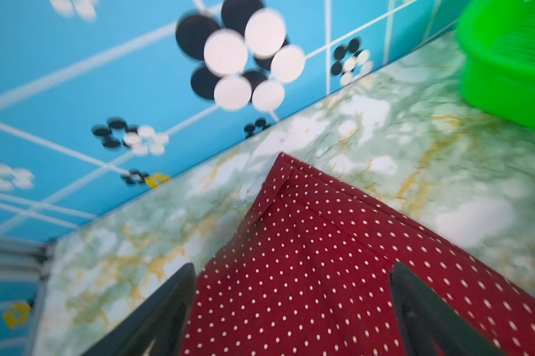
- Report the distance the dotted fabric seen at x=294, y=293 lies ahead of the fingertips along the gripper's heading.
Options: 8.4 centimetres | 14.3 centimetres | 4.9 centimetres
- 8.4 centimetres
